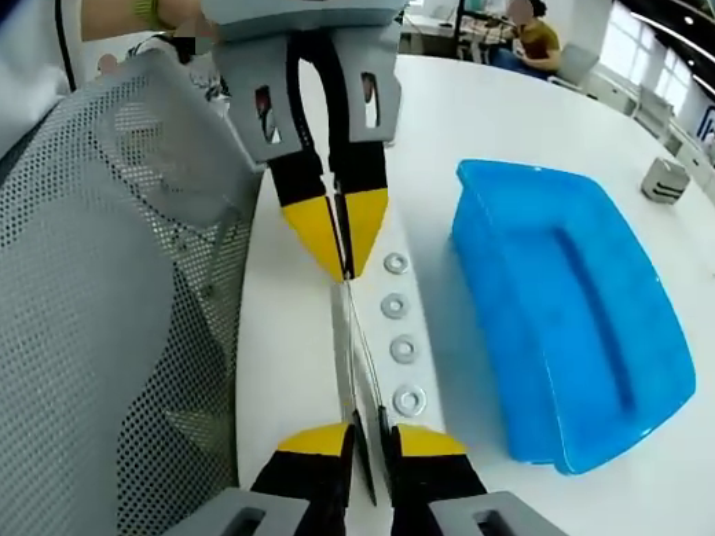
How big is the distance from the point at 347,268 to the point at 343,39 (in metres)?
0.113

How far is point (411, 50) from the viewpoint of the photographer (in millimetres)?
1979

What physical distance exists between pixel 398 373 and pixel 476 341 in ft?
0.154

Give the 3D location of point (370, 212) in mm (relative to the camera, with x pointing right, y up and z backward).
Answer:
(6, 25, -130)

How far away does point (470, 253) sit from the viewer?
0.517ft

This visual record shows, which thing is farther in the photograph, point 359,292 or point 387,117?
point 359,292

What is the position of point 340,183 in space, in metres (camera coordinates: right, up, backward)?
(-0.008, 0.037, -0.123)

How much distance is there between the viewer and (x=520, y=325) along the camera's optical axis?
0.106 m

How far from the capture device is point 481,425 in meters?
0.117

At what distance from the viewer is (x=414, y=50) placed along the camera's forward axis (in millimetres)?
1971

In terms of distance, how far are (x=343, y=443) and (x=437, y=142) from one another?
0.902 ft

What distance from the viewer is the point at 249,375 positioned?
13.4cm

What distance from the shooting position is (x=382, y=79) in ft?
0.355

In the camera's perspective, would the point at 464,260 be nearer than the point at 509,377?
No

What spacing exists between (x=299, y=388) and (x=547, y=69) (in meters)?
2.083

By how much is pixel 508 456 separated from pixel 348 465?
8.6 centimetres

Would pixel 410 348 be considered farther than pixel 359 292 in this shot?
No

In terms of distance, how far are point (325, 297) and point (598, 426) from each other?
0.179 metres

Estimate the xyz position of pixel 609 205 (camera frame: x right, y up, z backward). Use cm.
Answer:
(17.2, 4.6, -14.0)

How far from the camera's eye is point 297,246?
7.21 inches

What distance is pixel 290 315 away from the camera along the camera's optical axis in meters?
0.155

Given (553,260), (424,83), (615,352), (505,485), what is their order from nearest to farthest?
(505,485) → (615,352) → (553,260) → (424,83)

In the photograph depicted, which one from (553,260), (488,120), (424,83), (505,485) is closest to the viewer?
(505,485)
